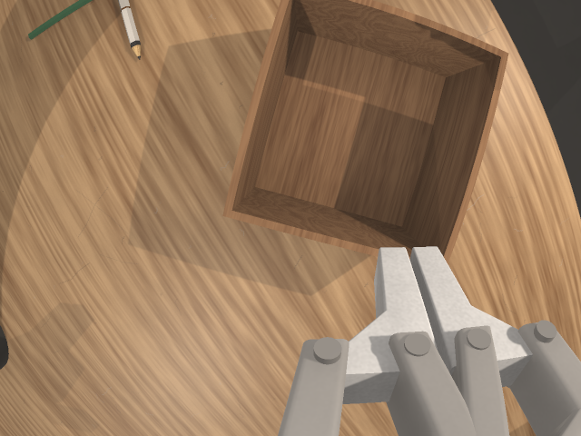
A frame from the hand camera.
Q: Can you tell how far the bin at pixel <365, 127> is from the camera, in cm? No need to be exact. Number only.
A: 24
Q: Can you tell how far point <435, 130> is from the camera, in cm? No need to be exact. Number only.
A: 23
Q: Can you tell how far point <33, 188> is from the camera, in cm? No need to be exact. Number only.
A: 26
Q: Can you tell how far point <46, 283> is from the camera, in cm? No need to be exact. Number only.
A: 28
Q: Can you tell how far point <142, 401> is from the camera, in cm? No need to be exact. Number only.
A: 30
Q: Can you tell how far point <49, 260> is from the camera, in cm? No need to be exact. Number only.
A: 27
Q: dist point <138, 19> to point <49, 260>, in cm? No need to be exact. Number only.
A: 20
